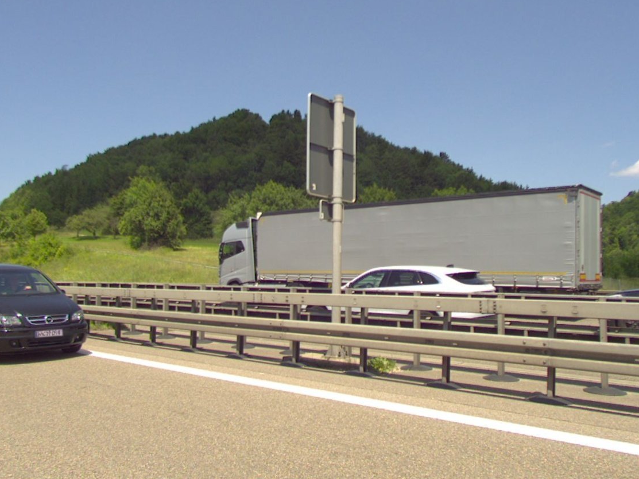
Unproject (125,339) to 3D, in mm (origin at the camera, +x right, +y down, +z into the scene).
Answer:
(-4258, 2143, 12350)

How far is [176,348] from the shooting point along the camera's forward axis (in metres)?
11.3

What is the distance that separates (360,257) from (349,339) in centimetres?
1412

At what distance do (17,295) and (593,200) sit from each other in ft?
49.9

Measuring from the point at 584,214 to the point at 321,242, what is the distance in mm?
9961

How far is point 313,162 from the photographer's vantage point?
9.16 metres

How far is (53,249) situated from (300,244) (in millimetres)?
56484

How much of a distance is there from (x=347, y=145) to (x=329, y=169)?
59 cm

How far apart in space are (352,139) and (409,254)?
1125cm

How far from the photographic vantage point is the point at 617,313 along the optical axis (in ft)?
19.9

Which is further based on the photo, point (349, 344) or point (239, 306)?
point (239, 306)

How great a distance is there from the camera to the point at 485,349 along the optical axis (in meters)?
6.75

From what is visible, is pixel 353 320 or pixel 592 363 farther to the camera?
pixel 353 320

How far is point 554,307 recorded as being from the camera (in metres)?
6.50

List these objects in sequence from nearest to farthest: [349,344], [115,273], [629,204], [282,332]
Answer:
[349,344], [282,332], [629,204], [115,273]

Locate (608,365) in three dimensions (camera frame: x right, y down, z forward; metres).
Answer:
(2.91, 1.24, 5.84)

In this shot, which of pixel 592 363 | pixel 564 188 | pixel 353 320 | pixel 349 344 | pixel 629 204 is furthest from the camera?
pixel 564 188

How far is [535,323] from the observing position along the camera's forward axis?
8358mm

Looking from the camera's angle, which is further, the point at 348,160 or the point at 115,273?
the point at 115,273

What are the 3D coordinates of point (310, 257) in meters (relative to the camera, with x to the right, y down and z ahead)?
(-0.38, 0.75, 23.68)

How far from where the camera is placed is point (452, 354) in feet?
22.8

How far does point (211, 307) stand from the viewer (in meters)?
12.6

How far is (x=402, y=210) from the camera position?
21.0 m
